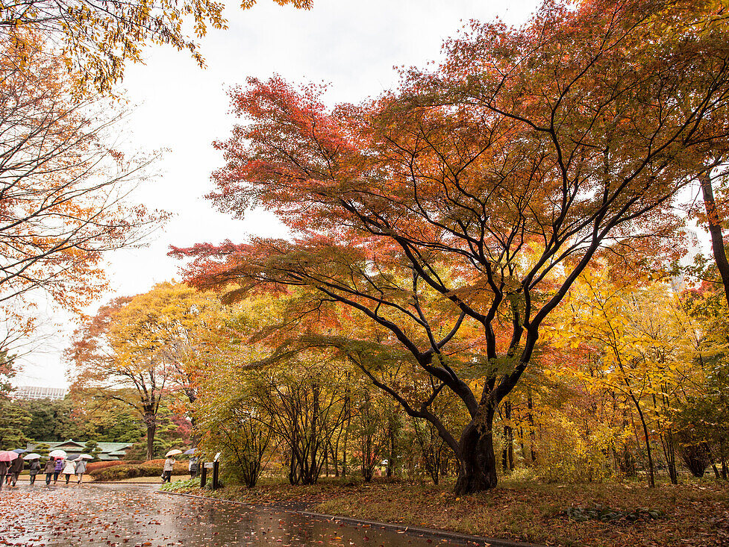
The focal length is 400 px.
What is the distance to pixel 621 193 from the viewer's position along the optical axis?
6957mm

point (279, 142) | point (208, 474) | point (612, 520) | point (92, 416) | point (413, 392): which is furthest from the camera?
point (92, 416)

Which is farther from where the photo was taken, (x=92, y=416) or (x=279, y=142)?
(x=92, y=416)

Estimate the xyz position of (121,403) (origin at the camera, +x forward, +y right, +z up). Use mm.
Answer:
(24421, -14657, -7848)

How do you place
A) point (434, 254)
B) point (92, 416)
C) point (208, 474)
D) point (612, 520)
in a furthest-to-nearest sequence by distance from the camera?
point (92, 416) > point (208, 474) > point (434, 254) > point (612, 520)

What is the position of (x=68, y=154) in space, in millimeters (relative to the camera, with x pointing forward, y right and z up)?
(6779, -4968, 1993)

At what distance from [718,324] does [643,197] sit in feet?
12.3

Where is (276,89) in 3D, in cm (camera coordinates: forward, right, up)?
(841, -183, 383)

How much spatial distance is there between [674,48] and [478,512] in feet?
25.1

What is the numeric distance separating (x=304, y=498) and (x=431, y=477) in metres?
4.01

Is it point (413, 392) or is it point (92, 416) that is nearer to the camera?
point (413, 392)

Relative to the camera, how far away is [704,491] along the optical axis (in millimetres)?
7399

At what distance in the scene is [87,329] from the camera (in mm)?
23553

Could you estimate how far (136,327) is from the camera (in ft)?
72.4

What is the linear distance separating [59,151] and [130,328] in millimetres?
17915

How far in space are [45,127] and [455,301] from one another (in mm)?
8142

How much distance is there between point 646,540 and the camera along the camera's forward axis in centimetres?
512

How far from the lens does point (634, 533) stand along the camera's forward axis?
17.8 feet

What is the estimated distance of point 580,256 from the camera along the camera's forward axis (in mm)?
9715

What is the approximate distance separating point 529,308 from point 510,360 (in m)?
1.09

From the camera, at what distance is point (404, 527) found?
7.03 meters

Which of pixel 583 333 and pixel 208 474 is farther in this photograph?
pixel 208 474

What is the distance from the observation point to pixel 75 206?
7.77 m
